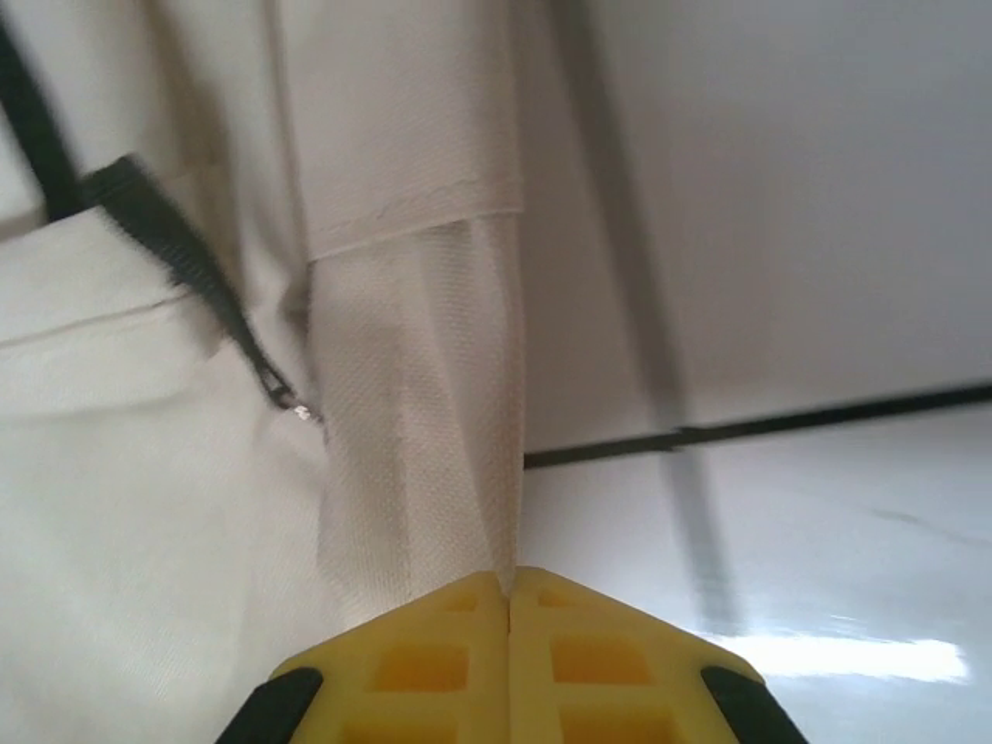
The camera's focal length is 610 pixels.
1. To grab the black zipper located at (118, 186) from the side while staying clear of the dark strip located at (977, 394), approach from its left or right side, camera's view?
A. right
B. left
B.
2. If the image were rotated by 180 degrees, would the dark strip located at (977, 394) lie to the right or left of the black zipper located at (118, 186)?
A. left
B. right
A.
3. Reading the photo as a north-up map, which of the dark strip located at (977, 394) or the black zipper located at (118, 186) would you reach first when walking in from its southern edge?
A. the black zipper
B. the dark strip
B.
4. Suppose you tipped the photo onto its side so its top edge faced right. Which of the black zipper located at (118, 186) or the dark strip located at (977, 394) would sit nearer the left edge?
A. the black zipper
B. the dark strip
B.
